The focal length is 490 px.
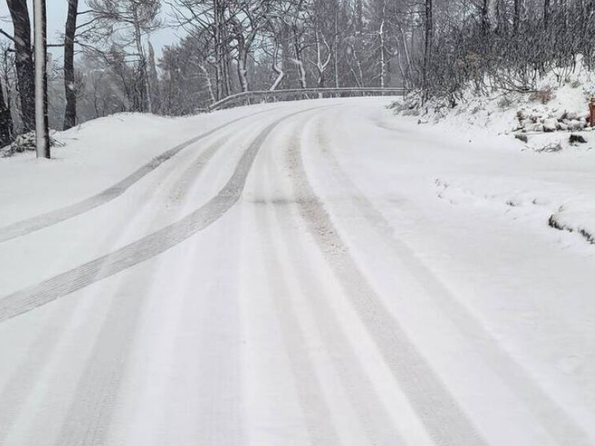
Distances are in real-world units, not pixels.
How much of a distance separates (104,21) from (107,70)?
19.2 meters

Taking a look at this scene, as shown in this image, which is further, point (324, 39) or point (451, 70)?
point (324, 39)

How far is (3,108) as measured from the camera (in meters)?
12.6

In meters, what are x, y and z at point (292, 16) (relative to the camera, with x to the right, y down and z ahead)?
(-0.24, -13.94, 33.10)

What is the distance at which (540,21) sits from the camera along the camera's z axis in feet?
43.7

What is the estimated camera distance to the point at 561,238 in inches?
182

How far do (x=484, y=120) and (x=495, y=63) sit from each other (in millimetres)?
2265

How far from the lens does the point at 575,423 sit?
2.32m

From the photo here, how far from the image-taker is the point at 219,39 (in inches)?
1124

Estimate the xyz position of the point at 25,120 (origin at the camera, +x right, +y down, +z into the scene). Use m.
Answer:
(-7.17, -2.72, 13.42)

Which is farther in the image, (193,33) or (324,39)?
(324,39)

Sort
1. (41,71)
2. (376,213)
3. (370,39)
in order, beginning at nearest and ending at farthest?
(376,213)
(41,71)
(370,39)

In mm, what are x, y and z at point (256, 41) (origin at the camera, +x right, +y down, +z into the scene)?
(-3049, -14076, 38237)

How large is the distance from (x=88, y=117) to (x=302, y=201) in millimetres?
52493

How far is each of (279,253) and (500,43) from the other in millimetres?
11913

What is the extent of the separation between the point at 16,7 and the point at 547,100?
13.1 m

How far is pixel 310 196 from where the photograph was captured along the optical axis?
22.5 feet

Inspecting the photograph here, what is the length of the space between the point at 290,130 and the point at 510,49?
20.9 feet

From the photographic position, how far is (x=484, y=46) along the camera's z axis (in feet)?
45.8

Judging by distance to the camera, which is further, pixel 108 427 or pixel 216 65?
pixel 216 65

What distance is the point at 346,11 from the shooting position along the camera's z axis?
44.2 metres

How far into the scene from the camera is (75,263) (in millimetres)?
4575

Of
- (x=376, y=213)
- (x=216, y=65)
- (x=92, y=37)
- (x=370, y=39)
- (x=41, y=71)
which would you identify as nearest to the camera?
(x=376, y=213)
